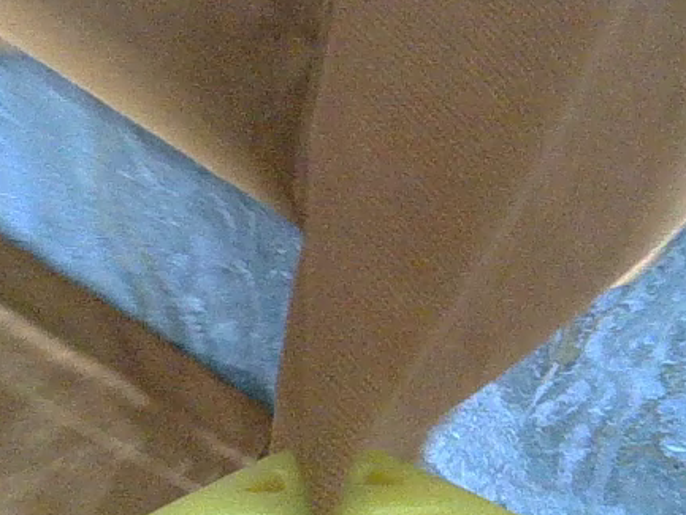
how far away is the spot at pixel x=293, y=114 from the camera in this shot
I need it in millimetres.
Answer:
I'd say 211 millimeters.
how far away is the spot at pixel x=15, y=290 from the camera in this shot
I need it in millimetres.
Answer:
I'd say 194 millimeters.
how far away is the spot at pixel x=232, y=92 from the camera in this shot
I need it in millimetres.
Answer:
I'd say 204 millimeters.
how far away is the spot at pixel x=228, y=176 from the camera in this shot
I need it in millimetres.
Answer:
I'd say 206 millimeters.
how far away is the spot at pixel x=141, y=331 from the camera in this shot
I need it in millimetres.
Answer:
I'd say 203 millimeters.
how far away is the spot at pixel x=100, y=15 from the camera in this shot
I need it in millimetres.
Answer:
I'd say 185 millimeters.
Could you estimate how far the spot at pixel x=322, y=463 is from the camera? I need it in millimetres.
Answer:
I'd estimate 83 millimeters.
